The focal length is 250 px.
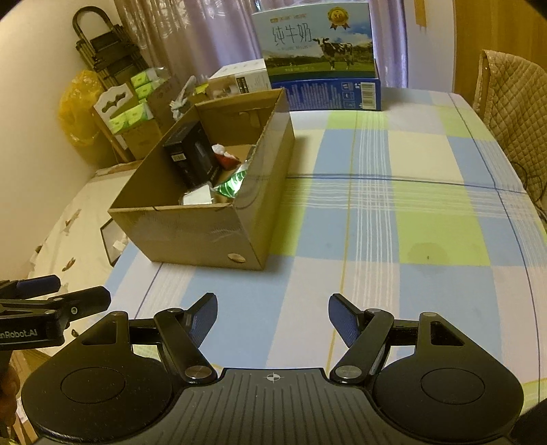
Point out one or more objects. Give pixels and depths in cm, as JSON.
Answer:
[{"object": "tabletop", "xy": [393, 205], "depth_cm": 37.6}]

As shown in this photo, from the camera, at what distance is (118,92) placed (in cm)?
121.8

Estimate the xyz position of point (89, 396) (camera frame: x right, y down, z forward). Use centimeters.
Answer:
(-4.2, 3.7, 3.9)

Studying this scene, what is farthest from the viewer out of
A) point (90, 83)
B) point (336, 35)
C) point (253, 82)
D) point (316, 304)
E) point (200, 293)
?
point (90, 83)

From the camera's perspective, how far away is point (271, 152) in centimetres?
37.3

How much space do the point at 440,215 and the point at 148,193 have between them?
48.4 cm

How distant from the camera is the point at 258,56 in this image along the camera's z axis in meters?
1.36

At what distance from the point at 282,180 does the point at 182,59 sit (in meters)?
1.71

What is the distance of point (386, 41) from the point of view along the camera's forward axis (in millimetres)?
1048

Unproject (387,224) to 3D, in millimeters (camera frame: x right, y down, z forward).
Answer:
(172, -18, 358)

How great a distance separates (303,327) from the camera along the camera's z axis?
0.29 metres

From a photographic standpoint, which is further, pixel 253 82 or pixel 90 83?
pixel 90 83

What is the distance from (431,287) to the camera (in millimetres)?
279

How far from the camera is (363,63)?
47.6cm

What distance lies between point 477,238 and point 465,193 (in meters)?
0.10

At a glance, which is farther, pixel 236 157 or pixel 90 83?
pixel 90 83

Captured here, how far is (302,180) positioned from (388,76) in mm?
1343

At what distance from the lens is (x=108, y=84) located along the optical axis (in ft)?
4.16
